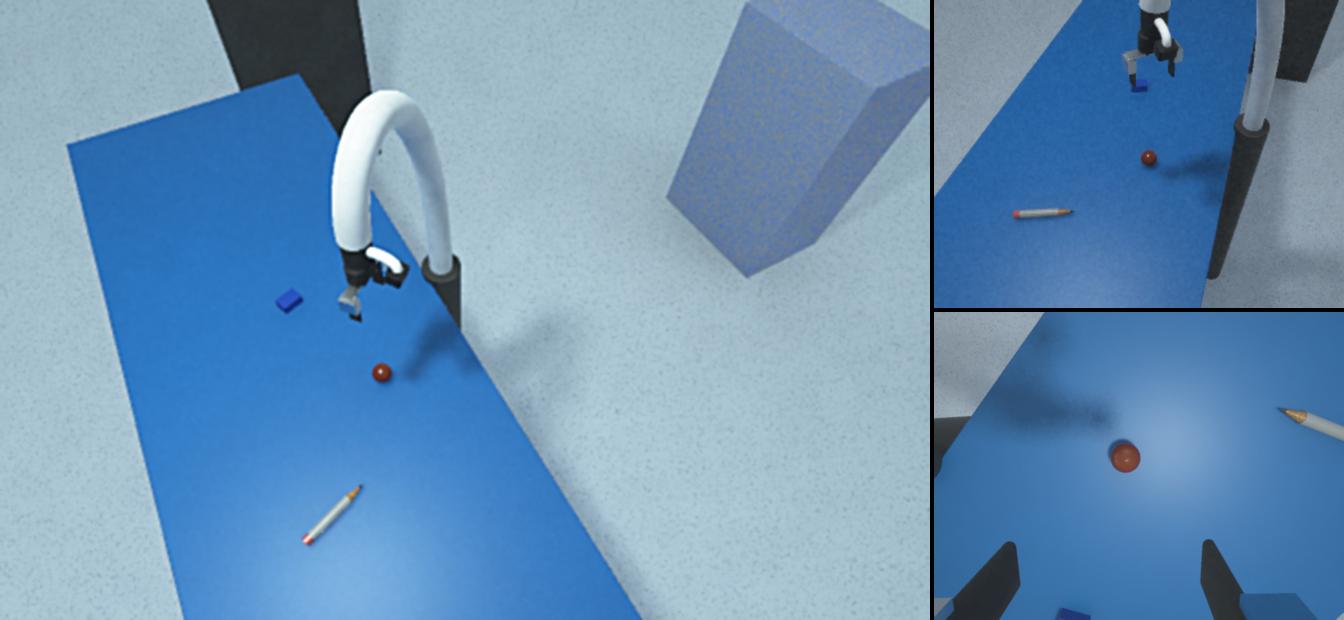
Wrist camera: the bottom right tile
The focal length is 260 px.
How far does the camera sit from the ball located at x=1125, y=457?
roughly 0.329m

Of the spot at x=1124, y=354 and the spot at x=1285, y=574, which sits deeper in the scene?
the spot at x=1285, y=574

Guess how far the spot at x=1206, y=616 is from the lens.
roughly 0.434m

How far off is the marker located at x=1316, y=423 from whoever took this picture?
roughly 0.355m

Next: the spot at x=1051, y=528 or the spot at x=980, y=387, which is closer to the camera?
the spot at x=1051, y=528

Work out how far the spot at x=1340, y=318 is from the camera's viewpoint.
roughly 0.344m

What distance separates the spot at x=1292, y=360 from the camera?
roughly 0.353m

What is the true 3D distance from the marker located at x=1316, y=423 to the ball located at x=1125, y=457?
roughly 0.260m

